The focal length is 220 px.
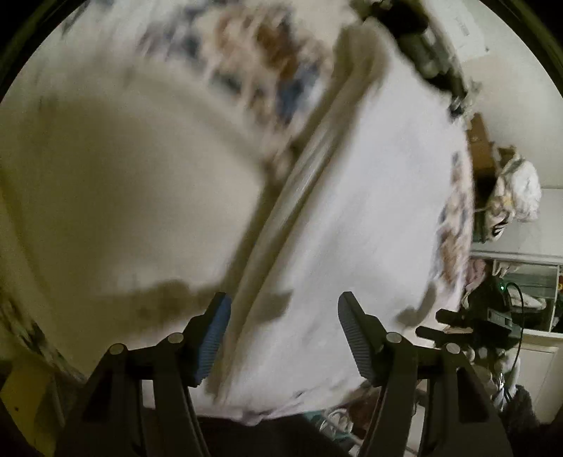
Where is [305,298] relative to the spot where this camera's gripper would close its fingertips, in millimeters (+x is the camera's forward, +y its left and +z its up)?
(12, -15, -7)

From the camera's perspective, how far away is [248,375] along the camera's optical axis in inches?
5.28

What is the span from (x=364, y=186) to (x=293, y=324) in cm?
11.5

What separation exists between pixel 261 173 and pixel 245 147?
0.020m

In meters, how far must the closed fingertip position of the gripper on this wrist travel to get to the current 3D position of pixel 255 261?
0.027

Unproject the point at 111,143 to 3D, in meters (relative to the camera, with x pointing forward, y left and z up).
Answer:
(0.078, 0.092, 0.050)

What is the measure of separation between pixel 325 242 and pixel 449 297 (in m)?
0.409

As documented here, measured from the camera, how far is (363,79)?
15.6 centimetres

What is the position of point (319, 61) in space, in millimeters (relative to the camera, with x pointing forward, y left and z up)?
(144, -32, 160)

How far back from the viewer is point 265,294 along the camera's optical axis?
0.413 ft

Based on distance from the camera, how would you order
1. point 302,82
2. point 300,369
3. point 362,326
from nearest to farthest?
point 362,326 < point 302,82 < point 300,369

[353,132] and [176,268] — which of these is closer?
[176,268]

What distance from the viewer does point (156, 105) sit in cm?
8.5

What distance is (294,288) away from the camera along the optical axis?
0.134 metres

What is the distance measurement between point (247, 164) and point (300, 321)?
4.38 inches

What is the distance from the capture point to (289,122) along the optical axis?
133mm

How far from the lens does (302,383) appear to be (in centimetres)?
17.1

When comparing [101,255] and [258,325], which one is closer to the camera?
[101,255]

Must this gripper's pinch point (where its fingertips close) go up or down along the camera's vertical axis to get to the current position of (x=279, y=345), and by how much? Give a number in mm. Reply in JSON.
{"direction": "down", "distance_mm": 42}

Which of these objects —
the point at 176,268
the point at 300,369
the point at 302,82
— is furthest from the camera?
the point at 300,369

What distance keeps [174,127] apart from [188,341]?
10.9 cm

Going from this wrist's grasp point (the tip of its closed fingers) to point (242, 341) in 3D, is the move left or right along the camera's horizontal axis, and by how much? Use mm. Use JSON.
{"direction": "left", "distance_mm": 27}

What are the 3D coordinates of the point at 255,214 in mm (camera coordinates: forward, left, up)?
(132, 18, 14)

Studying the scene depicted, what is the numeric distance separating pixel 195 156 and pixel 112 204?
0.180 feet

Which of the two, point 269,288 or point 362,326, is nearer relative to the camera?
point 362,326

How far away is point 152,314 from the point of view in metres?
0.108

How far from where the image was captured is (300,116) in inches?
5.39
